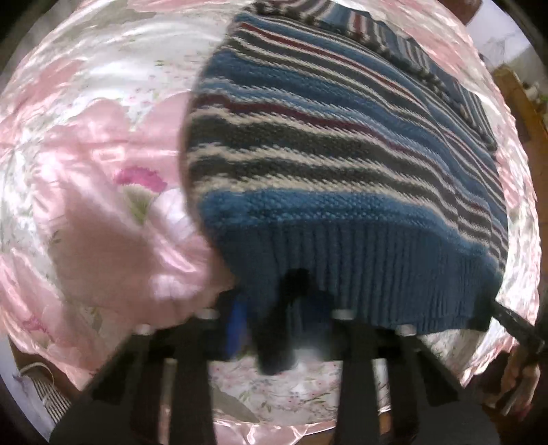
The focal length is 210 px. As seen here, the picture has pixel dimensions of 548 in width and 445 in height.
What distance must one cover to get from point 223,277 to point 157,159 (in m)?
0.080

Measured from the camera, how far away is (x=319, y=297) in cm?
8.8

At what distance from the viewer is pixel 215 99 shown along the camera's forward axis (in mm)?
111

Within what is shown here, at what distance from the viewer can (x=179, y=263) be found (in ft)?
0.348

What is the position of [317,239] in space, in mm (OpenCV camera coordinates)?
(21, 7, 103)

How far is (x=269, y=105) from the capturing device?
111mm

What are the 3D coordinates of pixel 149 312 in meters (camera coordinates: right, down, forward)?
(-0.073, 0.051, 0.099)

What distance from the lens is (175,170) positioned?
0.363 feet

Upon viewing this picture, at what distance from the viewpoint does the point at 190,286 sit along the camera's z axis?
0.349 ft

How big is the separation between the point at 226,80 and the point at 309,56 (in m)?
0.085

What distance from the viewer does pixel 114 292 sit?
94 mm

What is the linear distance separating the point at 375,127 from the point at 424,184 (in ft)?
0.206

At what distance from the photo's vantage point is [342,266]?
0.106m

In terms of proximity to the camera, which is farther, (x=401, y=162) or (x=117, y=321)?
(x=401, y=162)

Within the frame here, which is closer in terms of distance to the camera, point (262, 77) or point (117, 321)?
point (117, 321)

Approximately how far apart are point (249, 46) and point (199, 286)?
0.605ft

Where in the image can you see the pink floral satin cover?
(85, 170)

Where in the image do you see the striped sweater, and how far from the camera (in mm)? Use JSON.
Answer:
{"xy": [342, 150], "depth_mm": 113}
